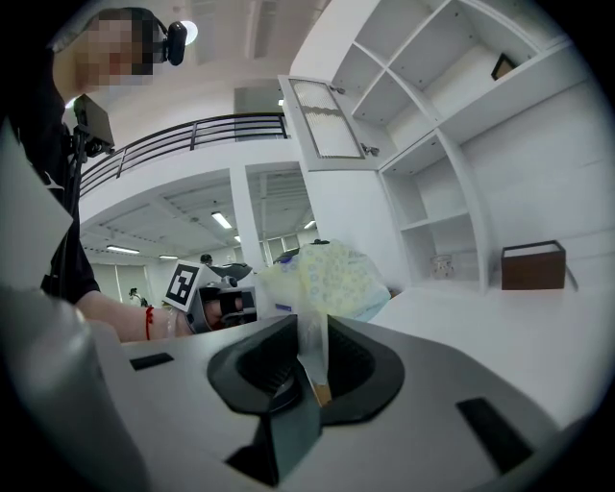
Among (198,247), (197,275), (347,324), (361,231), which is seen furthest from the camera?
(198,247)

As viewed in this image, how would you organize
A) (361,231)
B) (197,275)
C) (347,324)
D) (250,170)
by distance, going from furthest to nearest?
(250,170) → (361,231) → (197,275) → (347,324)

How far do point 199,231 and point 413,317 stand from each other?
4658mm

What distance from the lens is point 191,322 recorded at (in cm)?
14.4

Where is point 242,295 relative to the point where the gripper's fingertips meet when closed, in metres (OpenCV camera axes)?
(-0.074, 0.007, 0.055)

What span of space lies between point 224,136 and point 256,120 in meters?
0.631

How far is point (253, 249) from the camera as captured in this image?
1.618 m

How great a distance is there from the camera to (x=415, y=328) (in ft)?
0.968

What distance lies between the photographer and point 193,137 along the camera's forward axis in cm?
163.3

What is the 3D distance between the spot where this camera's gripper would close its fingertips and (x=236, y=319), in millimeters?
116

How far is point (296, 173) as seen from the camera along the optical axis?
2.551m

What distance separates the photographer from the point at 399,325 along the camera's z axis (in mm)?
336

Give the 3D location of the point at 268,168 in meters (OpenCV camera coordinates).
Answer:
(-0.585, -1.112, 1.897)

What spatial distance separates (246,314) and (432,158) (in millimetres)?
755

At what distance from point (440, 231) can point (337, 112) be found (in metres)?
0.716

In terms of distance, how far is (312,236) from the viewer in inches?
222.52

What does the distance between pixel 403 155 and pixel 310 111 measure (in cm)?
40.6

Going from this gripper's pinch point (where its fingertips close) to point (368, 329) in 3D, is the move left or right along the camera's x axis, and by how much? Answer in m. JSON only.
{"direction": "right", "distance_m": 0.044}

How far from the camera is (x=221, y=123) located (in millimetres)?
1825

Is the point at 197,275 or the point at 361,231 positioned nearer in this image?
the point at 197,275

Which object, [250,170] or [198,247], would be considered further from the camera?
[198,247]

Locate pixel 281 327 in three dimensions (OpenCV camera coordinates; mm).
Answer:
(-19, 54, 88)

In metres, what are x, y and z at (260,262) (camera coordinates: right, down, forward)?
(-0.560, 0.193, 1.624)

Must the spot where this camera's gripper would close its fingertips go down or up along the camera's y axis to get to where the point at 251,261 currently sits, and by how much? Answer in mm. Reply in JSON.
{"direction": "down", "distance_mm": 127}

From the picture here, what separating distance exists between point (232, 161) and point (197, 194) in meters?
1.129

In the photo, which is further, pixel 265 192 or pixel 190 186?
pixel 265 192

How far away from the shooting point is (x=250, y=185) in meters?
2.321
